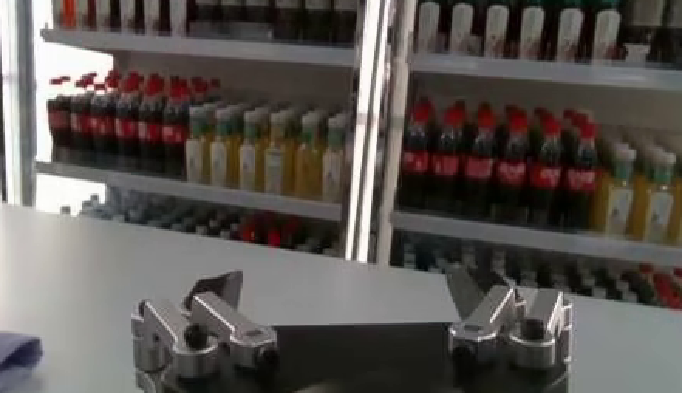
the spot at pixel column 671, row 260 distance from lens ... 104.4 centimeters
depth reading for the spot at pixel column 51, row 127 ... 136.4 centimeters
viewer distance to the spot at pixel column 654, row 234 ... 105.4 centimeters
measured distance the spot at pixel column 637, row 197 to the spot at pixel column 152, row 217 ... 122.2 centimeters
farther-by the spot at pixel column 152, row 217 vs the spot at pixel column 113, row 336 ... 99.0 centimeters
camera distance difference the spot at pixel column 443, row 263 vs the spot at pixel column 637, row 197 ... 23.2 centimeters
